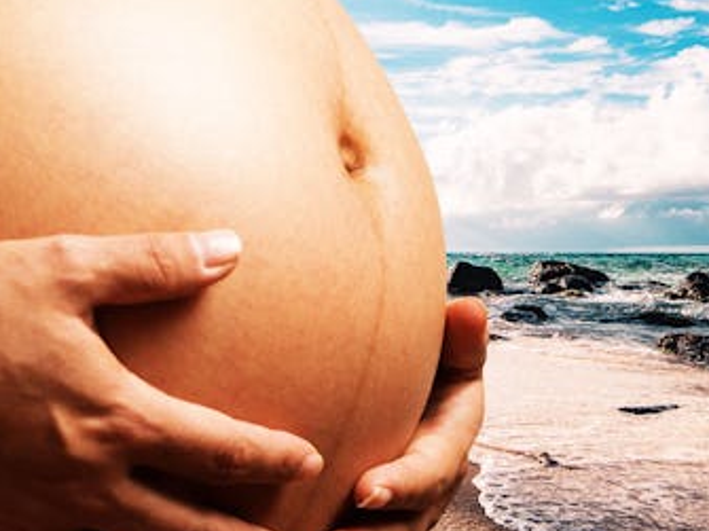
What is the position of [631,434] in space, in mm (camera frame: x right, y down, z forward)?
(1518, 928, 4605)

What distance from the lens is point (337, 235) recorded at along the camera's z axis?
0.94m

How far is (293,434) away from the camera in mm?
876

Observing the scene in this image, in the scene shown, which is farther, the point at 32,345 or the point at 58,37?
the point at 58,37

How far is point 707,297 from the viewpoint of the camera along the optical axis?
16957mm

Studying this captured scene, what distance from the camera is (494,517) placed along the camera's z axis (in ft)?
10.1

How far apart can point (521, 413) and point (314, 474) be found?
4.46m

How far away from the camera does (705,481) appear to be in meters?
3.74

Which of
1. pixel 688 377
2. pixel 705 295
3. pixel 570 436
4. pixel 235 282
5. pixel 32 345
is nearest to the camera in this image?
pixel 32 345

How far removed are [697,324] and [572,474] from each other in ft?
31.3

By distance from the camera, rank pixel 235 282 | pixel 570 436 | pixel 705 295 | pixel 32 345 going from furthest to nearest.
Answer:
pixel 705 295
pixel 570 436
pixel 235 282
pixel 32 345

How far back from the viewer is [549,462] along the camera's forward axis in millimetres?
3966

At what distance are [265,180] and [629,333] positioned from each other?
419 inches

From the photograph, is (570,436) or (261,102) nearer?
(261,102)

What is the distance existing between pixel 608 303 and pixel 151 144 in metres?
15.8

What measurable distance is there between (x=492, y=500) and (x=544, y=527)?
370 millimetres

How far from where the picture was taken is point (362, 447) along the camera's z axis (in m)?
0.98

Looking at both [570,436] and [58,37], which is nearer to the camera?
[58,37]

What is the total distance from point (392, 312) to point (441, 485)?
0.24 m

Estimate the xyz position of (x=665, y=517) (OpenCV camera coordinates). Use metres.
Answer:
(1.19, 0.96, 3.20)

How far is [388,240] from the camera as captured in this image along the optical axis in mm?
1010

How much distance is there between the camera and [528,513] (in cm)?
315

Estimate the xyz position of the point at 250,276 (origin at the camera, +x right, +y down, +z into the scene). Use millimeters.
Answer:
(-101, 11, 866)
